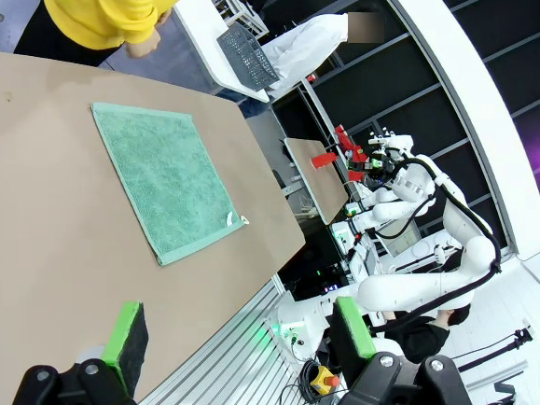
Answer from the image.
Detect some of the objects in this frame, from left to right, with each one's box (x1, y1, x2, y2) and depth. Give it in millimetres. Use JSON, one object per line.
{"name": "green towel", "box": [92, 103, 243, 265], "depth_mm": 688}
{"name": "gray plastic basket", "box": [217, 22, 279, 91], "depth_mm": 1427}
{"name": "brown table", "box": [284, 138, 349, 225], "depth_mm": 2372}

